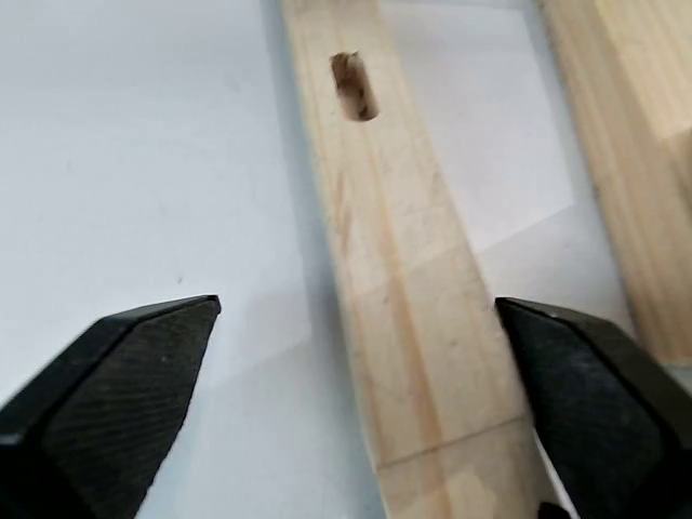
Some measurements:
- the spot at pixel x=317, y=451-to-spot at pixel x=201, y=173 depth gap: 2.7 cm
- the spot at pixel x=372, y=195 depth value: 10.0 cm
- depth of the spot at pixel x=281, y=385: 10.0 cm
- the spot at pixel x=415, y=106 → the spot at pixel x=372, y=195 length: 3.4 cm
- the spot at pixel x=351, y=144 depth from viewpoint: 11.1 cm
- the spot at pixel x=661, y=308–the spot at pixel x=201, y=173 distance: 17.3 cm
